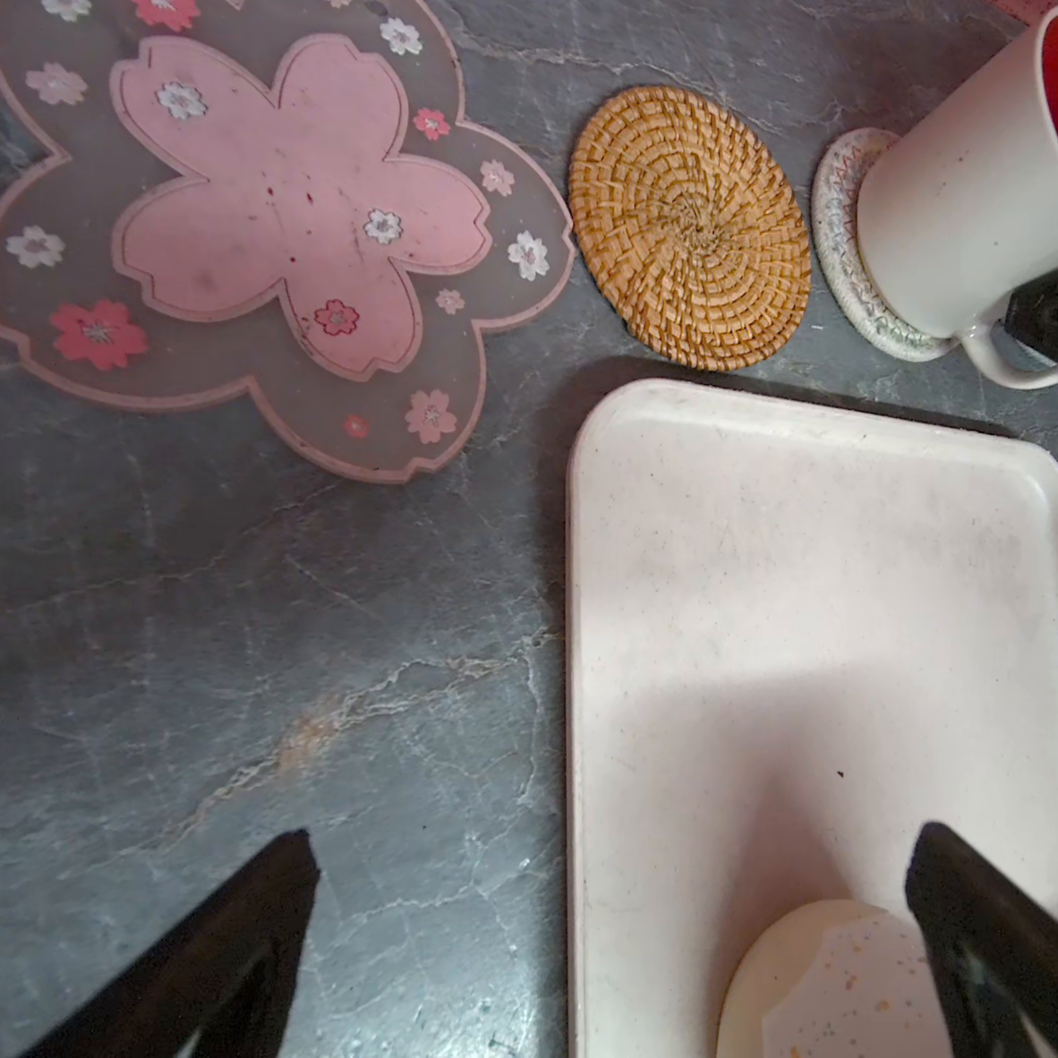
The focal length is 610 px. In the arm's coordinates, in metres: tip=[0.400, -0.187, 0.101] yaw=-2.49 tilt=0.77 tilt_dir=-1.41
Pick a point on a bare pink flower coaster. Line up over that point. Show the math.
Bare pink flower coaster: pixel (269, 232)
Where the gripper would land: (473, 766)
Gap right in the picture: about -0.063 m
Gap up in the picture: about 0.138 m
Picture right, in the arm's axes = (cos(yaw), sin(yaw)) = (cos(-2.49), sin(-2.49)) = (-0.795, -0.606)
Picture up, in the arm's axes = (-sin(yaw), cos(yaw)) = (0.606, -0.795)
Move = gap right * picture right + gap up * picture up = -0.063 * (-0.795, -0.606) + 0.138 * (0.606, -0.795) = (0.134, -0.072) m
New position = tip + move = (0.400, -0.187) + (0.134, -0.072) = (0.534, -0.259) m
Length of the move = sqrt(0.134^2 + (-0.072)^2) = 0.152 m
Lined up already (within 0.02 m)? 0.152 >= 0.02, so no
